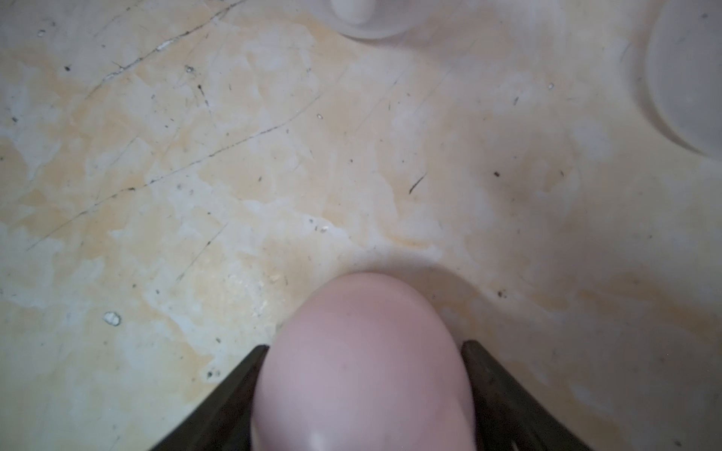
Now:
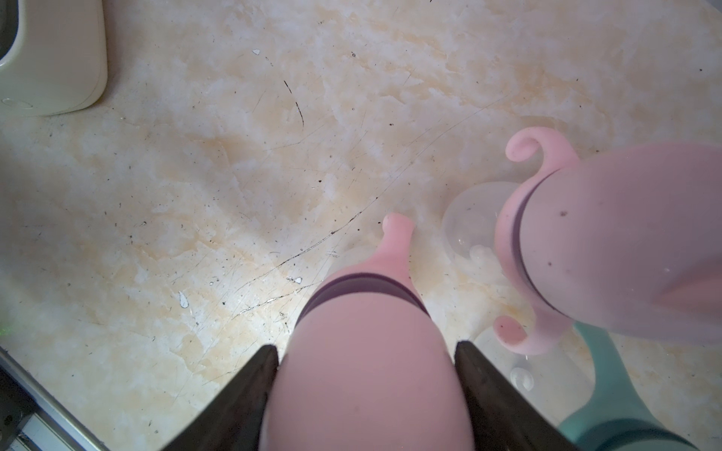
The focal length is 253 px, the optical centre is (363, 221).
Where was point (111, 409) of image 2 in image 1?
out of view
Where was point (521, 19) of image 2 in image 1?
out of view
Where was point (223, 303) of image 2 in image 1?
[70, 64]
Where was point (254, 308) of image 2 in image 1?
[133, 63]
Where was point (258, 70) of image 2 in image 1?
out of view
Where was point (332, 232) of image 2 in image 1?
out of view
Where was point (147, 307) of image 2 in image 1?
out of view
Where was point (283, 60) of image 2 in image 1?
out of view
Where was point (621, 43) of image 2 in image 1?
out of view
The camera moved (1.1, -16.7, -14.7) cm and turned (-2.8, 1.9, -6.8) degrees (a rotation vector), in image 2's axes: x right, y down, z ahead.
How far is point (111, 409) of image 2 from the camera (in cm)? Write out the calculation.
In image 1: out of view, so can't triangulate
Depth ≈ 25.6 cm
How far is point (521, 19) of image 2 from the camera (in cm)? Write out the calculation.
In image 1: out of view, so can't triangulate
Depth ≈ 25.6 cm
